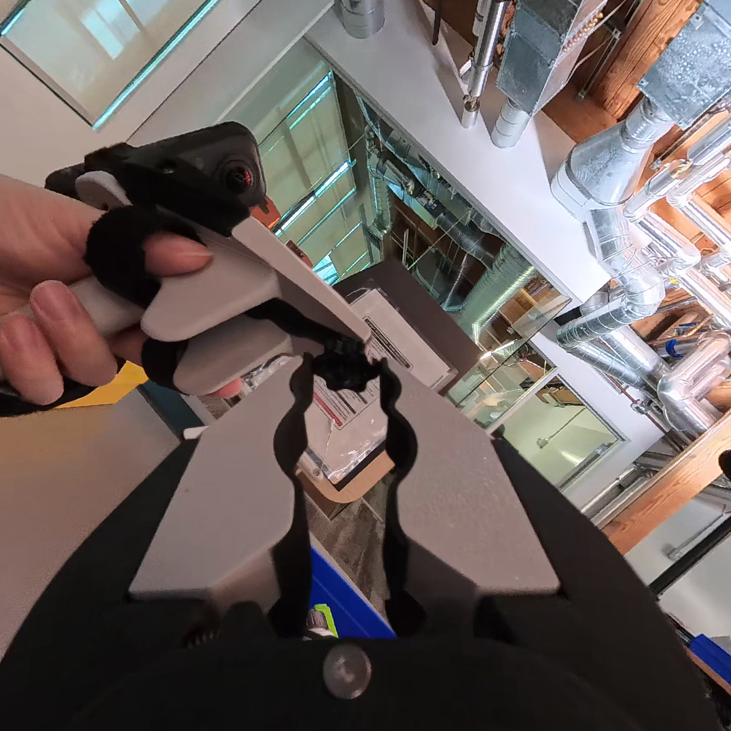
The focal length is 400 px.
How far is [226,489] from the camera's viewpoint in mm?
78

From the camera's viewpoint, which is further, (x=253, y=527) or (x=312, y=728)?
(x=253, y=527)

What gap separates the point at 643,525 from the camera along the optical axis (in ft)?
8.888

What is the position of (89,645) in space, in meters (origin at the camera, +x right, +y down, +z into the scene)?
(-0.039, 0.039, 0.053)

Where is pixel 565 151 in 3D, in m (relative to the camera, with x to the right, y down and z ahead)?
(1.399, -1.494, 3.001)

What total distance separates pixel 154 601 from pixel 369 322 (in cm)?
68.5

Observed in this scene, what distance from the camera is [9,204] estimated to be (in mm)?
152

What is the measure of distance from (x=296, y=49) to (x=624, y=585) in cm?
423.3

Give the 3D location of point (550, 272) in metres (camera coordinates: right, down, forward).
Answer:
(1.297, -0.642, 2.939)

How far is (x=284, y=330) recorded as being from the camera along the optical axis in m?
0.171

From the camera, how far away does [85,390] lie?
0.580ft

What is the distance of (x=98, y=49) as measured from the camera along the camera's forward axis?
2.662m

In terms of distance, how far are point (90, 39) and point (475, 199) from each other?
2.687 metres

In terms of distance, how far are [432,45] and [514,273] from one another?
214.9cm

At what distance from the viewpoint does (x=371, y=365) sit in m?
0.142

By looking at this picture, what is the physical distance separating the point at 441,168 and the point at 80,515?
128.51 inches

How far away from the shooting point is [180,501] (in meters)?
0.075

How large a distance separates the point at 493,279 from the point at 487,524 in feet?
16.804

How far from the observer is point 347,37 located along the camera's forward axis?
126.47 inches

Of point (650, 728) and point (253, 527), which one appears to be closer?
point (650, 728)
